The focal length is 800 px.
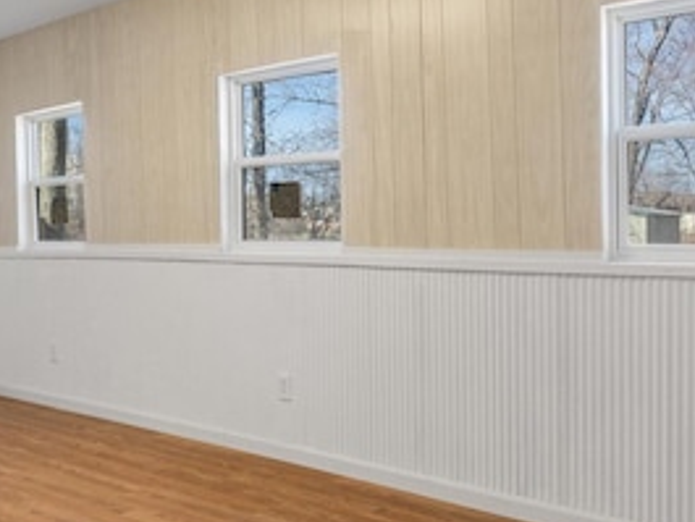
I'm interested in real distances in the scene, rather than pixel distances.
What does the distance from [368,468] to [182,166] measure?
6.86 ft

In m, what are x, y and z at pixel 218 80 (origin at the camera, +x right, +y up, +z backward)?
(-0.74, 1.04, -4.54)

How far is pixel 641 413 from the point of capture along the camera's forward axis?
10.0 ft

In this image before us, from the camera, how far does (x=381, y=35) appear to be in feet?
12.4

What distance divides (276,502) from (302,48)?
7.33 feet

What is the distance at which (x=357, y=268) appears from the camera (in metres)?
3.93

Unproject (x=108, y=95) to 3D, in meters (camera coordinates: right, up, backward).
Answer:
(-1.57, 1.09, -5.21)

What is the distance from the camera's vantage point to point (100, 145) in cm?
528

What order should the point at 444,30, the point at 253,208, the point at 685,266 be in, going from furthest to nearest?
the point at 253,208, the point at 444,30, the point at 685,266

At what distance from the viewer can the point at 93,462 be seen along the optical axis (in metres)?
4.28

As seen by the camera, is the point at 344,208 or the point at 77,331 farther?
the point at 77,331

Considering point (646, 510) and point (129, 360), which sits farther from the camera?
point (129, 360)

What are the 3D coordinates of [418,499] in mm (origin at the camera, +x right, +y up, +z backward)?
(316, -1070, -3660)

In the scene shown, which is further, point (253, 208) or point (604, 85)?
point (253, 208)

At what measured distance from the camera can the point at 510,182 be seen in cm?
338

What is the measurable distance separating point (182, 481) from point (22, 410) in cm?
222

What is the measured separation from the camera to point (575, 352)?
126 inches

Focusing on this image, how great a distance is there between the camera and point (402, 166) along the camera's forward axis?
375cm

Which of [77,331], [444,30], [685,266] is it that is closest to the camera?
[685,266]

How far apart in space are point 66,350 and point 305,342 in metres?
2.29

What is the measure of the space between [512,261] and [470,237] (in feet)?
0.78

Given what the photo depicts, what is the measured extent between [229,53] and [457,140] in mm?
1617

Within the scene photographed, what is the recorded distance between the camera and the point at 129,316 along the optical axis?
16.8 feet
